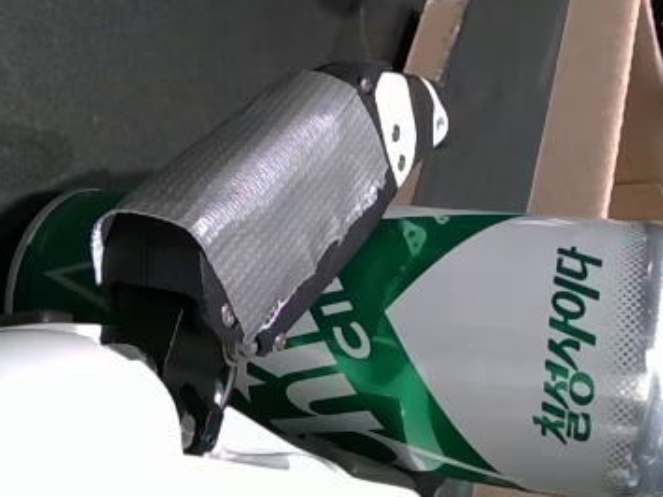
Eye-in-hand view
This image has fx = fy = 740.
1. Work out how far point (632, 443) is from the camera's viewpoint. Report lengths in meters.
Roughly 0.121 meters.
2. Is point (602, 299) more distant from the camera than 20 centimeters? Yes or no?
No
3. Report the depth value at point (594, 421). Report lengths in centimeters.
The camera is 12.4 centimeters from point (594, 421).
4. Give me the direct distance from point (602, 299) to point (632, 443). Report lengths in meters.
I get 0.024 meters.
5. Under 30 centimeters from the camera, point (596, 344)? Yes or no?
Yes
